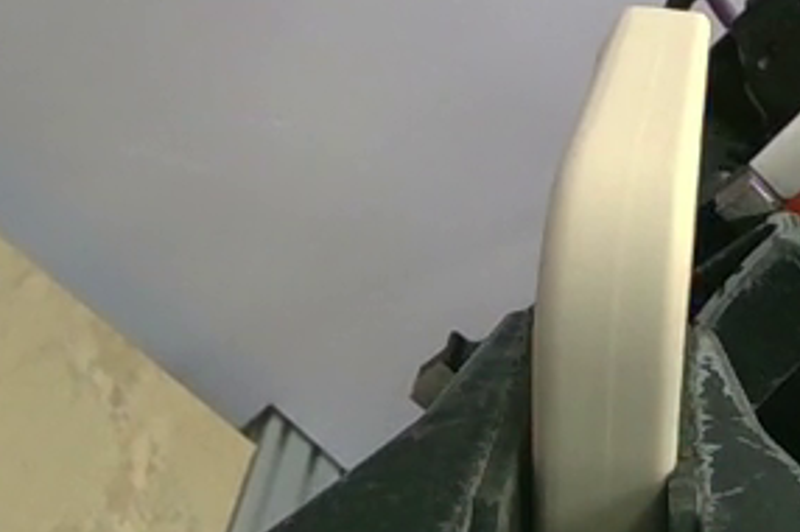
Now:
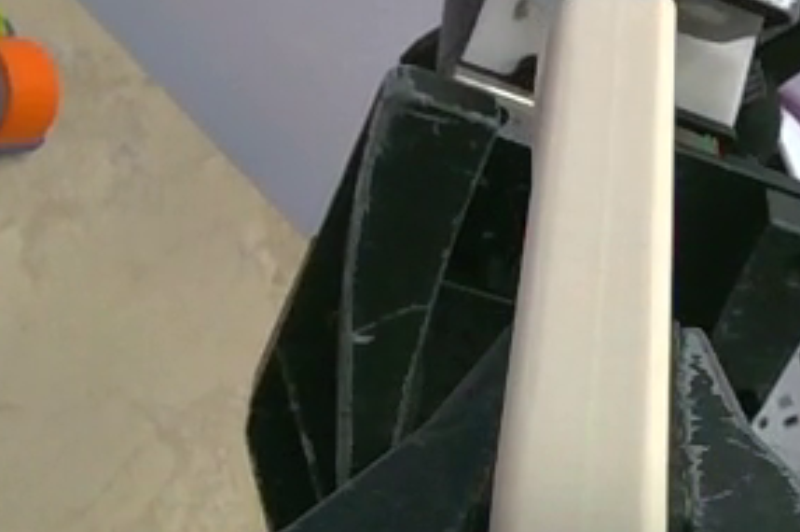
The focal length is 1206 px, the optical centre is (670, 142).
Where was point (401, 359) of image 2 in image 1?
out of view
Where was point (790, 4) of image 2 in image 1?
moved
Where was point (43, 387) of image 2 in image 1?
out of view
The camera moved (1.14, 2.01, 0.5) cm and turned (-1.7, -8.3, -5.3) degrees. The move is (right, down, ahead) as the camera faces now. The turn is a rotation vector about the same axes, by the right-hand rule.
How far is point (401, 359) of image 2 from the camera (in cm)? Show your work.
Same point in image 1: out of view, so can't triangulate
Depth by eye ≈ 22.8 cm
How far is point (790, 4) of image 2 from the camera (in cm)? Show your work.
Same point in image 1: it moved, so can't triangulate
Depth by eye ≈ 21.9 cm
